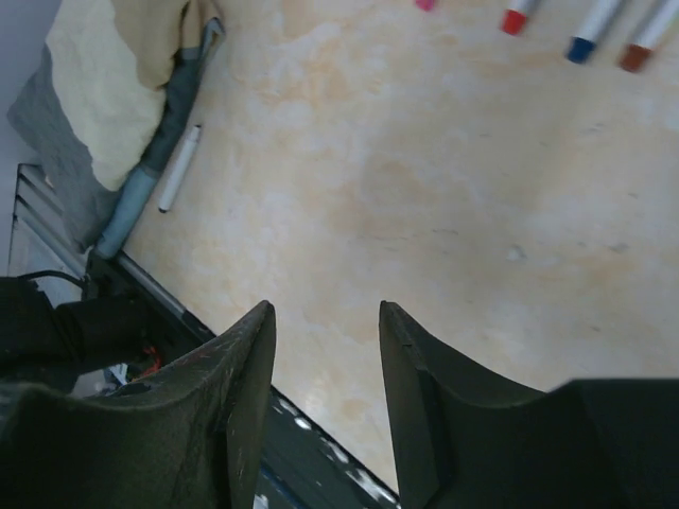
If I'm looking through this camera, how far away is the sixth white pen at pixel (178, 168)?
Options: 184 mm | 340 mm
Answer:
340 mm
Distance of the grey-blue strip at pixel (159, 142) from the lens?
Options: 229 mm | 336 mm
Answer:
336 mm
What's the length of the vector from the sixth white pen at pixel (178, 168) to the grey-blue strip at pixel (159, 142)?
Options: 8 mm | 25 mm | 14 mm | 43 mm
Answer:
25 mm
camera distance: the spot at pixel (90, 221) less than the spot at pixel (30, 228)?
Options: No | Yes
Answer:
Yes
